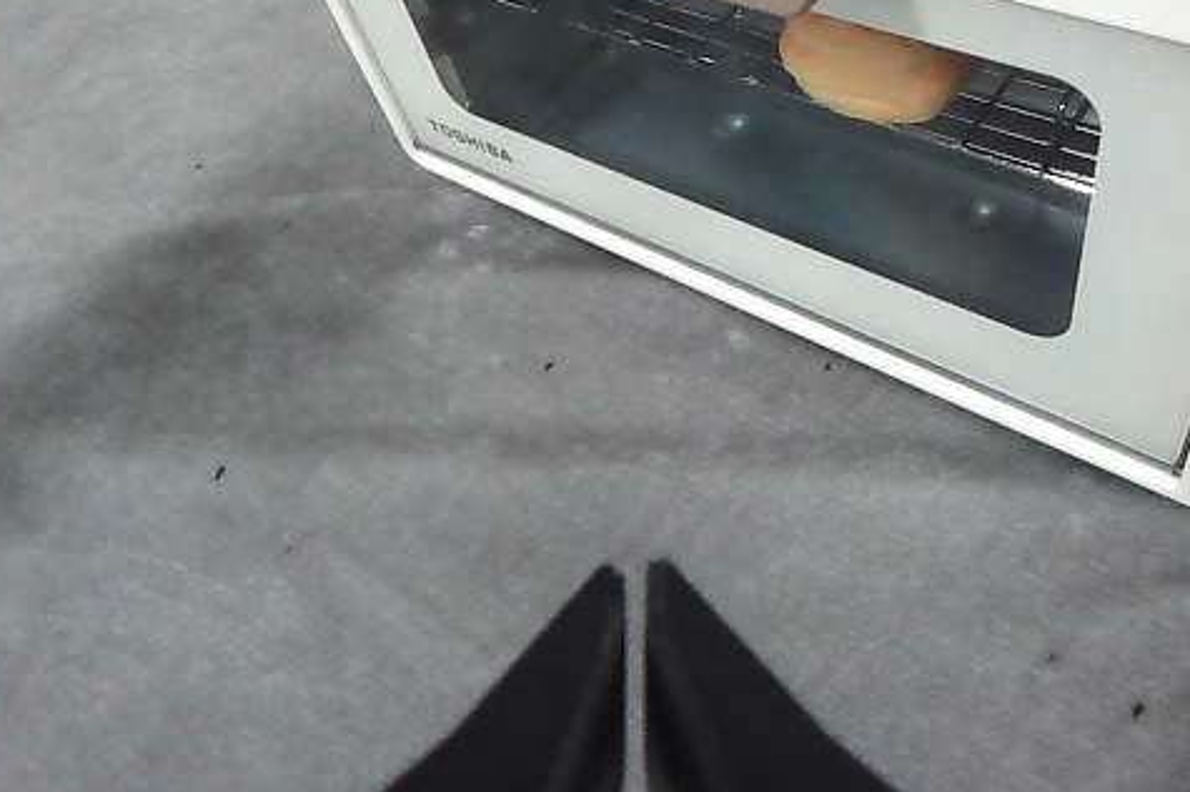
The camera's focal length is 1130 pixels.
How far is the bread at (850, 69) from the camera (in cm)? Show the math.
Physical size: about 4.9 cm
Edges: (780, 50), (952, 98)
Size in the image = sqrt((952 - 780)^2 + (98 - 50)^2) = 179 px
Depth = focal length * physical size / size in the image = 1130 * 4.9 / 179 = 30.9 cm
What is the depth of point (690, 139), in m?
0.441
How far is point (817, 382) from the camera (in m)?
0.385
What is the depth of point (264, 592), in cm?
38.2
